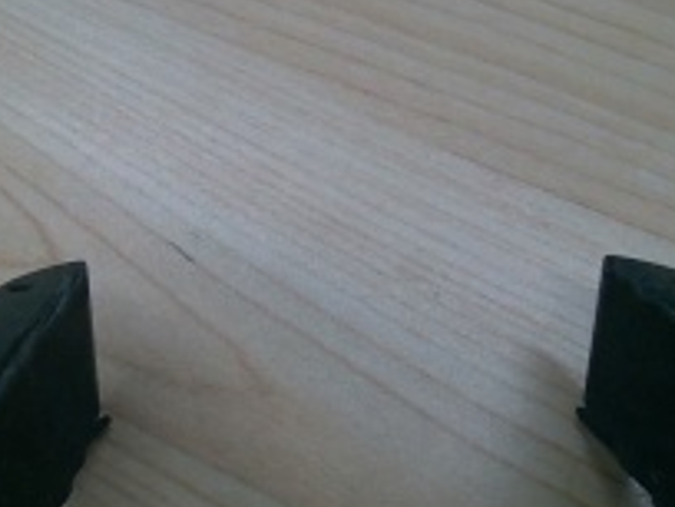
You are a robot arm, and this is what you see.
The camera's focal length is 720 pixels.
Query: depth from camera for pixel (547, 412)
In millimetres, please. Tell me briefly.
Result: The range from the camera to pixel (547, 412) is 113 mm.
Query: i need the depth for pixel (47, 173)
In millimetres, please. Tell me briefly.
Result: From the lens, pixel (47, 173) is about 127 mm away.
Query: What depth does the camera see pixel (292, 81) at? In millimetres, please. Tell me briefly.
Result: The photo places pixel (292, 81) at a depth of 141 mm.
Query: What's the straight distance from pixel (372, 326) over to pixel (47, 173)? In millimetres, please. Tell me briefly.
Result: The distance from pixel (372, 326) to pixel (47, 173) is 64 mm.
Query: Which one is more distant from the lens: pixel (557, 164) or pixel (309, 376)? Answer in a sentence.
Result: Given pixel (557, 164) and pixel (309, 376), the farther one from the lens is pixel (557, 164).
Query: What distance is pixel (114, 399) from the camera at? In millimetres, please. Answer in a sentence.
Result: The estimated depth of pixel (114, 399) from the camera is 109 mm.
